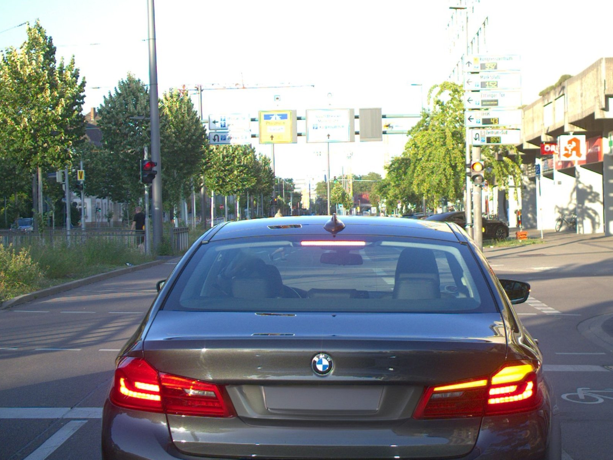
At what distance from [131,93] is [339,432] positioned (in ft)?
159

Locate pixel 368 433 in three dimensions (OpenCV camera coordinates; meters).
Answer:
(0.22, 0.71, 4.62)

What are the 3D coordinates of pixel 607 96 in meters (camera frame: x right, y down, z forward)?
(11.17, -4.94, 48.61)

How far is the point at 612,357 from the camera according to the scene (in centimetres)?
1372

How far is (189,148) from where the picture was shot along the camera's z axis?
6219 centimetres

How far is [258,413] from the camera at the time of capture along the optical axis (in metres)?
4.58

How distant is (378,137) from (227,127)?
868 centimetres

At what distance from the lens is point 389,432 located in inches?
178

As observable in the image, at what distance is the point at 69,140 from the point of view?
1377 inches

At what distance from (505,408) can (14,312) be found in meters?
15.1

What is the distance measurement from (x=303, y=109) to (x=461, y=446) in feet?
232

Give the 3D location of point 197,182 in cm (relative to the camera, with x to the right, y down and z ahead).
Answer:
(-598, -261, 7243)

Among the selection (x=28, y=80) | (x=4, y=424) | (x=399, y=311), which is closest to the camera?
(x=399, y=311)

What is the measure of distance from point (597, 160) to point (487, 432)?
185 ft

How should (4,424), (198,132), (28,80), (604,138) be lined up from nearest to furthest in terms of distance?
(4,424), (28,80), (604,138), (198,132)

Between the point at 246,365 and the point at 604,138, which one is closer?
the point at 246,365

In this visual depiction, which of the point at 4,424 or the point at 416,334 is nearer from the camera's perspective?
the point at 416,334

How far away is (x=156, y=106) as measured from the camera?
5144 cm

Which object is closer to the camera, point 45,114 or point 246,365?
point 246,365

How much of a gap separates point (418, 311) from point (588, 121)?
169 ft

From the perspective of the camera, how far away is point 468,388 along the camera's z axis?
14.8ft

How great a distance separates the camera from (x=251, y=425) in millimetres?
4399

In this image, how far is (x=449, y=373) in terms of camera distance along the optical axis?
450 cm
